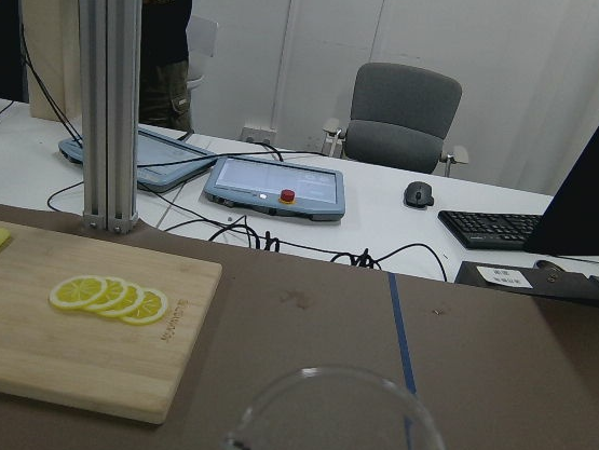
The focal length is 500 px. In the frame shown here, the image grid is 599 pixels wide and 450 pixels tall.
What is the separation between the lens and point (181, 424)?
17.52 inches

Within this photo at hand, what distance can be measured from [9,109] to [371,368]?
3.952 feet

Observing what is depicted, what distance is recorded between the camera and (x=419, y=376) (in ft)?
1.811

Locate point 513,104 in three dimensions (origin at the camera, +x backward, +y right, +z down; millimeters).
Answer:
(-2513, 1068, -605)

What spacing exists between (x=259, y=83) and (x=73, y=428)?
2.272 m

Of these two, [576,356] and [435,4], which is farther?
[435,4]

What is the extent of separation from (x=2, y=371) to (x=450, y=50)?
2.410 m

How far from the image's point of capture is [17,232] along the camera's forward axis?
2.027ft

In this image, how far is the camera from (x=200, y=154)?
115.7cm

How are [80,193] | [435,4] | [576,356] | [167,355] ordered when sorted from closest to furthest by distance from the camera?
[167,355] → [576,356] → [80,193] → [435,4]

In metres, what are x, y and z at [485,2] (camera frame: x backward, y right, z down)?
(-2.295, 0.851, -1.021)

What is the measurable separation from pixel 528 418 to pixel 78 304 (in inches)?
19.02

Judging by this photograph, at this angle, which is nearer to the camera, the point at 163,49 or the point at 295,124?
the point at 163,49

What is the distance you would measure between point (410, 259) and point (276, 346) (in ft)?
1.575

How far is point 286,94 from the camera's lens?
2.535m

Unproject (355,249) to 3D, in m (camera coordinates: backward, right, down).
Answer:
(-0.961, 0.108, 0.048)

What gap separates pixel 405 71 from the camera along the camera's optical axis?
2057 millimetres

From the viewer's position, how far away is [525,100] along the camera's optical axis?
8.206 ft

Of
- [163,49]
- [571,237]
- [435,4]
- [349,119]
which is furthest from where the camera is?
[349,119]

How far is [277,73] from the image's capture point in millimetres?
2481

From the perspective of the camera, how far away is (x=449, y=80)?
2.048m

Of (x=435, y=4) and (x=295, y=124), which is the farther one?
(x=295, y=124)

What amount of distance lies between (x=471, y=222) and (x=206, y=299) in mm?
735
